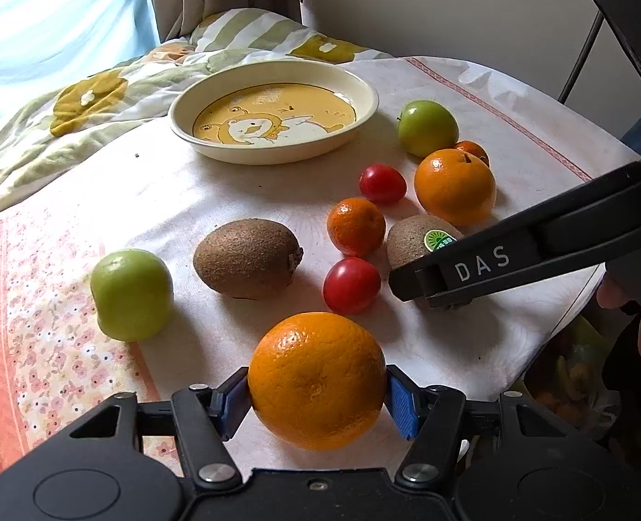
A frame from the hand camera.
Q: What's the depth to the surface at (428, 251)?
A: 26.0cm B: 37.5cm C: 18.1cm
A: C
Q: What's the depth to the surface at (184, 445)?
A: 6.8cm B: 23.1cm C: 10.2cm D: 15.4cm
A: A
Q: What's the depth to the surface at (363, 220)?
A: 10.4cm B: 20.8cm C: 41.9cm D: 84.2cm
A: B
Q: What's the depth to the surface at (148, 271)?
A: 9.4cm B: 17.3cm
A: B
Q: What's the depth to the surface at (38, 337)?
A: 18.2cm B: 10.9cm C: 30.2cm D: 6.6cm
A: A
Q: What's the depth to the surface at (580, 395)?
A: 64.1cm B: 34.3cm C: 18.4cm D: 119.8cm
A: A
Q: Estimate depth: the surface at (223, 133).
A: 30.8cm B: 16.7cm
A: A
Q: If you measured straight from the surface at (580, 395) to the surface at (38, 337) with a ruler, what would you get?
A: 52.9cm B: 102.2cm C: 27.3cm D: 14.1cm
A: B
